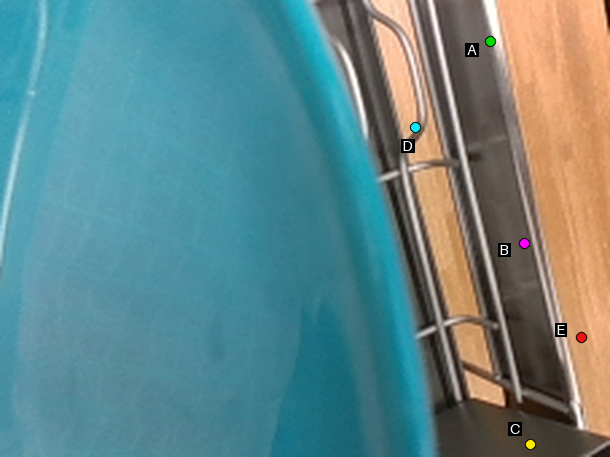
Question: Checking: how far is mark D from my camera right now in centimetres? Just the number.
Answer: 42.0

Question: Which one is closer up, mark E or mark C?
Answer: mark C

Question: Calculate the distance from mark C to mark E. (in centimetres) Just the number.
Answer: 16.4

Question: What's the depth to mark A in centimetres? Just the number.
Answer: 34.0

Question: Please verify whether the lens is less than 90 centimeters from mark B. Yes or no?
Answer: yes

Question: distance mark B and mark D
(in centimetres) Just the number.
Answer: 9.2

